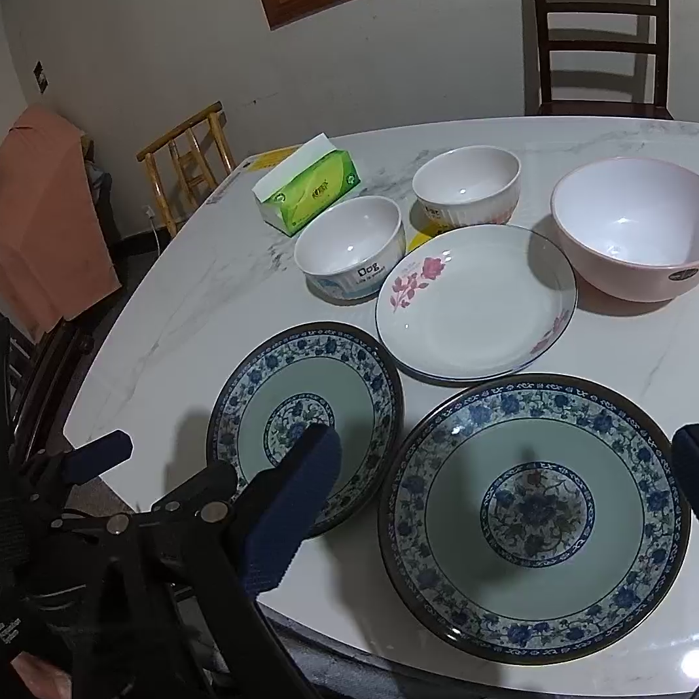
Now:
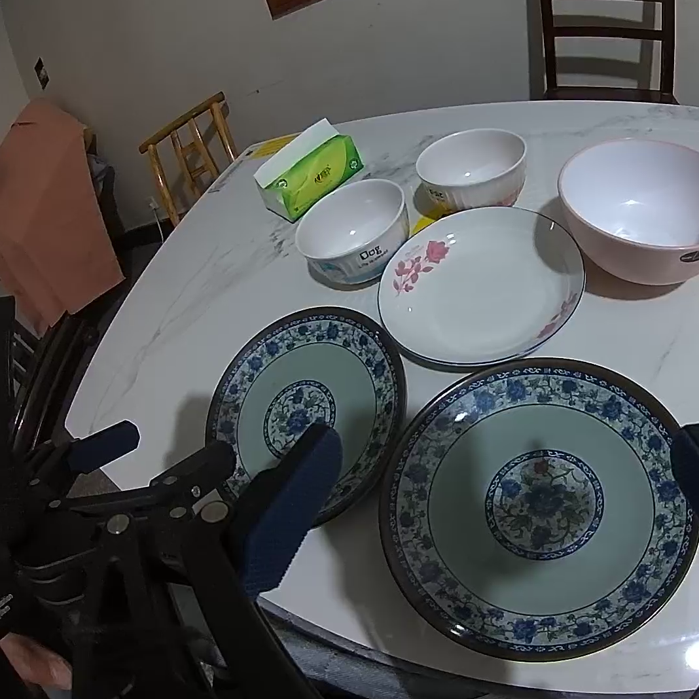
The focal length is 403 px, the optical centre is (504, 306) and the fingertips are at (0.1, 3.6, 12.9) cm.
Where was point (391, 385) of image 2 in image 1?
[388, 398]
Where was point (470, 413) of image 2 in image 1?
[466, 427]
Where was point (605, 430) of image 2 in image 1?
[595, 442]
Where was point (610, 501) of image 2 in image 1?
[600, 511]
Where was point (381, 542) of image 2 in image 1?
[380, 551]
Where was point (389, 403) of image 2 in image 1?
[386, 416]
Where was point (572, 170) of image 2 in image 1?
[564, 189]
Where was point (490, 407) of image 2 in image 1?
[485, 420]
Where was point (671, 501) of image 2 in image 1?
[660, 510]
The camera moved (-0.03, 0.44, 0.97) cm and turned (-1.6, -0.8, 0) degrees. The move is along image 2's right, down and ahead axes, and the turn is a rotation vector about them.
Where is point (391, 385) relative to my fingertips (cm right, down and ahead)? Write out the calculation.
Match in image 1: (388, 398)
Lens distortion: small
With the camera's turn undone = (388, 398) rotated by (1.6, 0.8, 0) degrees = (395, 386)
Parallax in x = 395 − 391 = 4 px, too small to triangulate
Depth ≈ 28.1 cm
Right of the camera ≈ -8.3 cm
Down from the camera ≈ 5.7 cm
From the fingertips = (right, down, depth) − fingertips = (-8.3, 5.7, 28.1) − (0.1, 3.6, 12.9) = (-8.4, 2.1, 15.2) cm
Would closing now pinch that exact spot? no
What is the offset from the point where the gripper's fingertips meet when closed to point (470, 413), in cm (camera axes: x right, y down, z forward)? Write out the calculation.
Match in image 1: (466, 427)
Lens distortion: small
With the camera's turn undone = (466, 427) rotated by (1.6, 0.8, 0) degrees = (472, 415)
Parallax in x = 472 − 470 = 2 px, too small to triangulate
Depth ≈ 26.4 cm
Right of the camera ≈ -2.3 cm
Down from the camera ≈ 7.2 cm
From the fingertips = (right, down, depth) − fingertips = (-2.3, 7.2, 26.4) − (0.1, 3.6, 12.9) = (-2.4, 3.6, 13.5) cm
Would closing now pinch that exact spot? no
